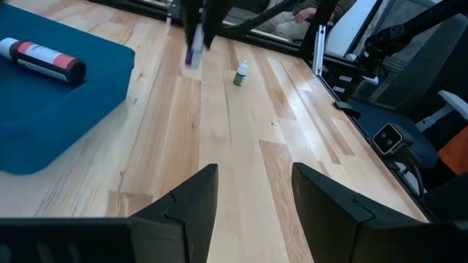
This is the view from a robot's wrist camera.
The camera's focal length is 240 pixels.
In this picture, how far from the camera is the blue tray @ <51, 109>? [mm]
Around 193 millimetres.
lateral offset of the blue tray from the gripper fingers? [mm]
Left by 162 millimetres.
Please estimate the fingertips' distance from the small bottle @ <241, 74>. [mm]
Around 376 millimetres.
